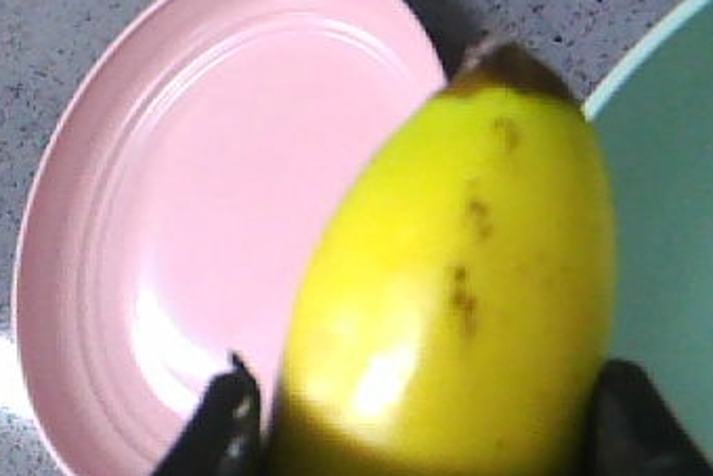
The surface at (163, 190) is 0.0 centimeters above the countertop.
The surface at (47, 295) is 1.7 centimeters above the countertop.
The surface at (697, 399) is 3.1 centimeters above the countertop.
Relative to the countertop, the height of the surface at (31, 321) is 2.1 centimeters.
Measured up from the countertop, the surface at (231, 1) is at 1.9 centimeters.
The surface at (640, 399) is 17.1 centimeters above the countertop.
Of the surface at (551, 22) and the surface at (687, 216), the surface at (551, 22) is lower.
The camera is 26.6 centimeters above the countertop.
